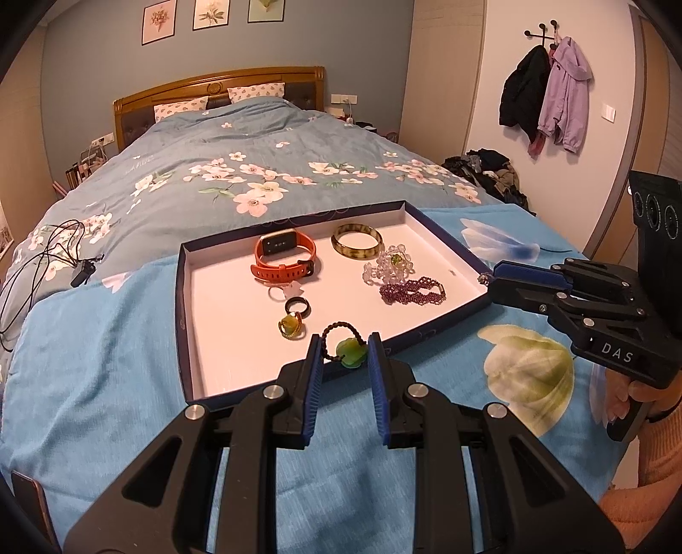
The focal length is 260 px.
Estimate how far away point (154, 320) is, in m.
0.201
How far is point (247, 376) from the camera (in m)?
0.179
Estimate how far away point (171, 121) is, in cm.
127.6
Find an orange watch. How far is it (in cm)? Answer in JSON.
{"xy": [280, 241], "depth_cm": 28.2}
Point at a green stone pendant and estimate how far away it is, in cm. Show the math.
Pixel: (349, 349)
Edge pixels: (343, 365), (357, 341)
Span in the image = sqrt((357 - 343)^2 + (365 - 341)^2) = 28 px
Real span ≈ 1.4 cm
Depth = focal length * real span / span in the image = 260 * 1.4 / 28 = 13.0 cm
